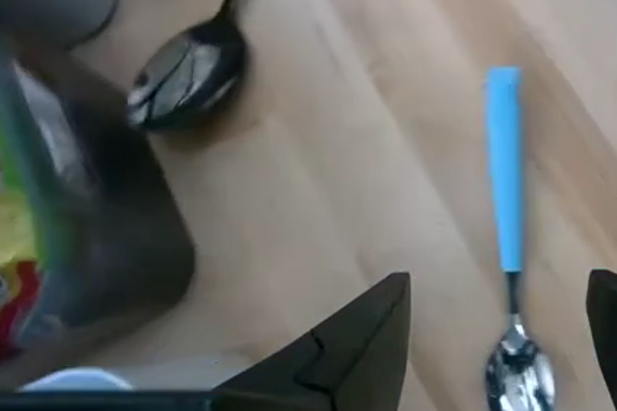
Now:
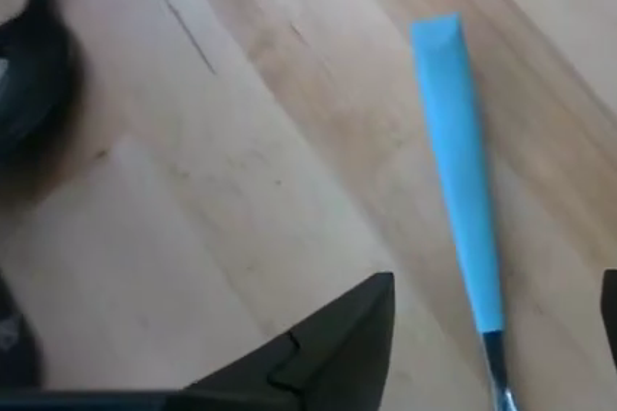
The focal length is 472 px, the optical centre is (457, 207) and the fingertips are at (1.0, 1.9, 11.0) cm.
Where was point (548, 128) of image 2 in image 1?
[563, 145]
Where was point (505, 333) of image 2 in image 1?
[520, 273]
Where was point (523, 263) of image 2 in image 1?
[536, 231]
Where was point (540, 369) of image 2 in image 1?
[540, 300]
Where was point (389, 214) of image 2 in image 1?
[449, 188]
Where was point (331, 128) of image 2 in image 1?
[416, 124]
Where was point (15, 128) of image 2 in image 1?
[206, 104]
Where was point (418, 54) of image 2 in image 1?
[490, 93]
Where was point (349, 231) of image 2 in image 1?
[420, 195]
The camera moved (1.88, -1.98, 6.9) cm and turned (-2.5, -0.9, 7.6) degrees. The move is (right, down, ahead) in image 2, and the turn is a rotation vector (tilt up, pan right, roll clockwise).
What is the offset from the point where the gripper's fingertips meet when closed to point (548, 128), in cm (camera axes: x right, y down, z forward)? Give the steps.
Same point in image 1: (563, 145)
Lens distortion: small, but there's too little parallax to triangulate reliably
Depth by eye ≈ 13.7 cm
Right of the camera = (x − centre x) × depth ÷ focal length = (548 − 457) × 13.7 ÷ 472 = 2.6 cm
Down from the camera = (y − centre y) × depth ÷ focal length = (128 − 207) × 13.7 ÷ 472 = -2.3 cm
From the fingertips = (right, down, depth) − fingertips = (2.6, -2.3, 13.7) − (1.0, 1.9, 11.0) = (1.6, -4.2, 2.7) cm
Would the fingertips close on that exact spot? no
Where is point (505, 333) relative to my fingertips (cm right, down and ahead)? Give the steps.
Same point in image 1: (520, 273)
Lens distortion: small
Corrected for the turn = (520, 273) rotated by (2.5, 0.9, -7.6) degrees = (534, 243)
Disparity in y = 243 − 333 = -90 px
Pixels from centre = 243 − 207 = 36 px
Depth = (focal length × move down − pixels from centre × move ahead) ÷ disparity = (472 × (-1.98) − 36 × 6.9) ÷ (-90) = (-934.56 − 248.4) ÷ (-90) = -1182.96 ÷ (-90) = 13.1 cm
Right of the camera = (x − centre x) × depth ÷ focal length = (505 − 457) × 13.1 ÷ 472 = 1.3 cm
Down from the camera = (y − centre y) × depth ÷ focal length = (333 − 207) × 13.1 ÷ 472 = 3.5 cm
From the fingertips = (right, down, depth) − fingertips = (1.3, 3.5, 13.1) − (1.0, 1.9, 11.0) = (0.3, 1.6, 2.1) cm
Would the fingertips close on that exact spot? no
